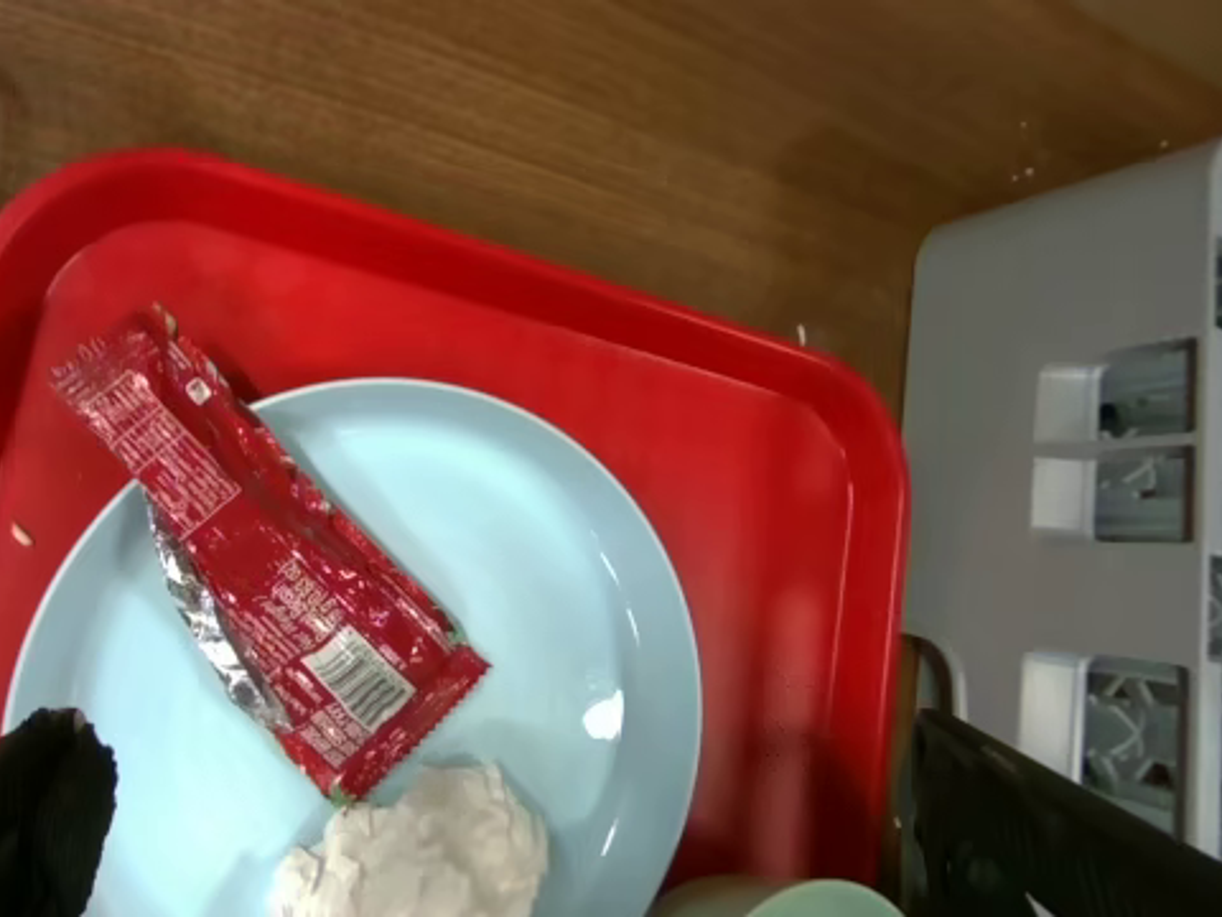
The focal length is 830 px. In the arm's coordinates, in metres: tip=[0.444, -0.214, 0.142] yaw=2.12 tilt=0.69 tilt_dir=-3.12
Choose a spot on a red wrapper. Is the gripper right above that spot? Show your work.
Red wrapper: pixel (365, 663)
Where the gripper would land: (313, 650)
Gap right in the image ~ 0.014 m
Gap up in the image ~ -0.005 m
Image right, in the arm's axes = (cos(yaw), sin(yaw)) = (cos(2.12), sin(2.12)) = (-0.522, 0.853)
Image up, in the arm's axes = (-sin(yaw), cos(yaw)) = (-0.853, -0.522)
Move = gap right * image right + gap up * image up = 0.014 * (-0.522, 0.853) + (-0.005) * (-0.853, -0.522) = (-0.003, 0.015) m
New position = tip + move = (0.444, -0.214) + (-0.003, 0.015) = (0.441, -0.199) m
Length of the move = sqrt((-0.003)**2 + 0.015**2) = 0.015 m
Lined up (within 0.02 m)? 0.015 < 0.02, so yes
